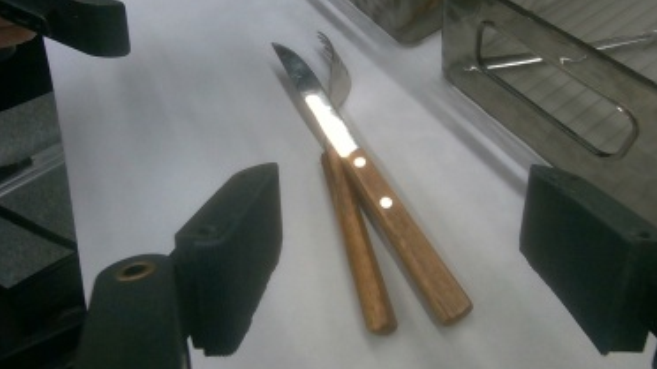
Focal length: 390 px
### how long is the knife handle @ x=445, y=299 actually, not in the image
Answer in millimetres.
96 millimetres

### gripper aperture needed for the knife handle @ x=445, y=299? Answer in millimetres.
14 millimetres

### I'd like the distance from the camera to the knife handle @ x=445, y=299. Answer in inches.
6.4 inches

